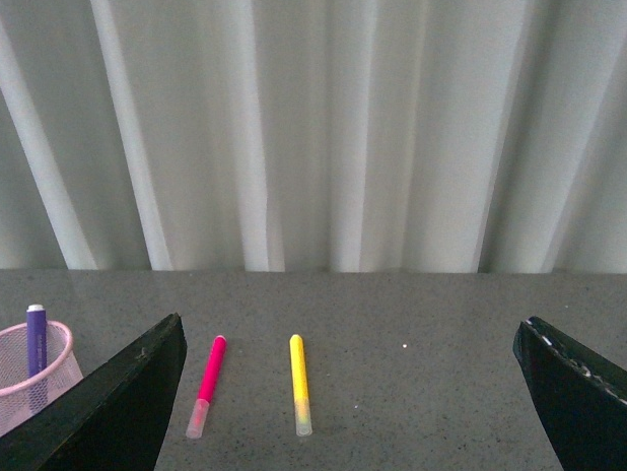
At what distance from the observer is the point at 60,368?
0.35 m

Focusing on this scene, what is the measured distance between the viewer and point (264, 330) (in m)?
0.53

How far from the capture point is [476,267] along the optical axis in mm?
654

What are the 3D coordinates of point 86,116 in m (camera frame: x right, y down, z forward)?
(-0.324, -0.170, 0.570)

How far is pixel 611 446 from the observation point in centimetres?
7.2

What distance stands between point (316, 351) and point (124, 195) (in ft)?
1.32

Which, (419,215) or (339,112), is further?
(419,215)

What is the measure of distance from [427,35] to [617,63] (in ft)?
0.73

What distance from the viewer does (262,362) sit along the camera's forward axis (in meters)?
0.48

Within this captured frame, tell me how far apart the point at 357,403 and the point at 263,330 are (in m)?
0.16

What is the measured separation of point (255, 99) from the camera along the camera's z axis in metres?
0.52

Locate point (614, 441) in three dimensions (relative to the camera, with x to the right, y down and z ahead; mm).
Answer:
(53, 36, 71)

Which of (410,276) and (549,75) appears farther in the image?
(410,276)

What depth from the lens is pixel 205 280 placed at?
637mm

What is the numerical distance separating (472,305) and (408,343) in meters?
0.13

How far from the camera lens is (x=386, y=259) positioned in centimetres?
68.0

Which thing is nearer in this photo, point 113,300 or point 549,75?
point 549,75

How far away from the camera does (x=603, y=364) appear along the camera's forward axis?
78mm

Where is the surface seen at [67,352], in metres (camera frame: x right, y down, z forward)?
(-0.224, 0.107, 0.362)

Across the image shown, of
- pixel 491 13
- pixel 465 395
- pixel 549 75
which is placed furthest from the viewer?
pixel 549 75

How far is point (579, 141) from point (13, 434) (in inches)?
24.99

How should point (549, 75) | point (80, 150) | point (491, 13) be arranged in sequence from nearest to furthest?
point (491, 13) < point (549, 75) < point (80, 150)

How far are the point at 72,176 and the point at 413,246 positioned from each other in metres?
0.54
